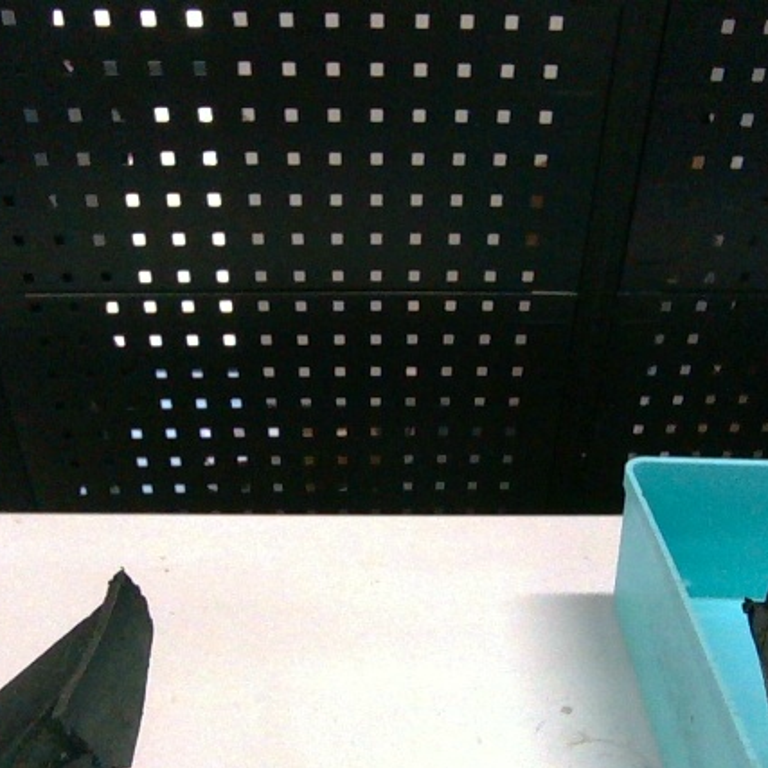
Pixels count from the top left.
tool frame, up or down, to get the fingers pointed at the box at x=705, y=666 Down.
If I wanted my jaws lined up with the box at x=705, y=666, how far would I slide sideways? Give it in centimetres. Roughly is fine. Right 12 centimetres.
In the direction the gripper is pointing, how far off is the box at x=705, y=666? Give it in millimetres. Roughly 135 millimetres.
